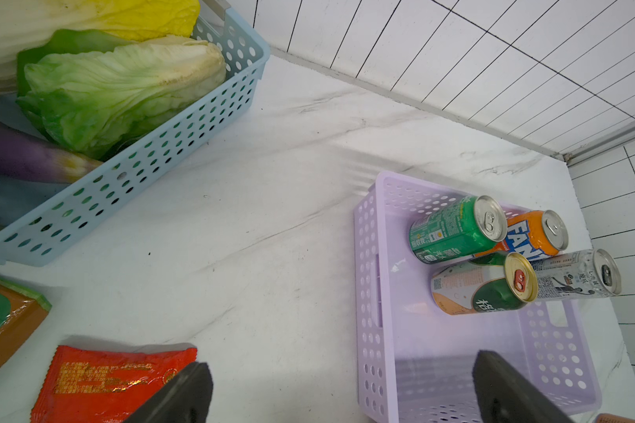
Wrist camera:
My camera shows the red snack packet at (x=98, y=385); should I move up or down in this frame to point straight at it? down
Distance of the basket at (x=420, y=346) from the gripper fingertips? 304 millimeters
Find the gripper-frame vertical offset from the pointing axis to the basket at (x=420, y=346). 211 millimeters down
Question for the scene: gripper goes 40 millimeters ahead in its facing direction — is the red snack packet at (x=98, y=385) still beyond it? yes
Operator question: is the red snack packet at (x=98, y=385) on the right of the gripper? no
